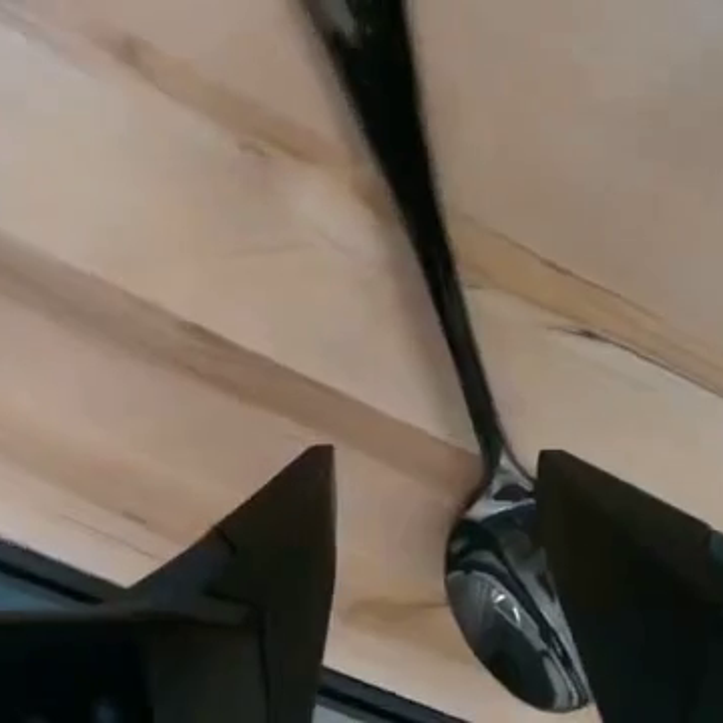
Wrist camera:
Claim one: the slim black handle located at (364,33) sits left of the black spoon located at (507,609). Claim two: the slim black handle located at (364,33) sits right of the black spoon located at (507,609). Which claim is true, the second claim or the first claim?
the first claim
Does nudging the black spoon located at (507,609) on its right side, as the camera sees it, move it farther or closer, relative to the slim black handle located at (364,33)?
closer
For an observer way out past the black spoon located at (507,609) and the slim black handle located at (364,33), facing the camera, which would be the foreground object, the slim black handle located at (364,33) or the black spoon located at (507,609)?
the black spoon
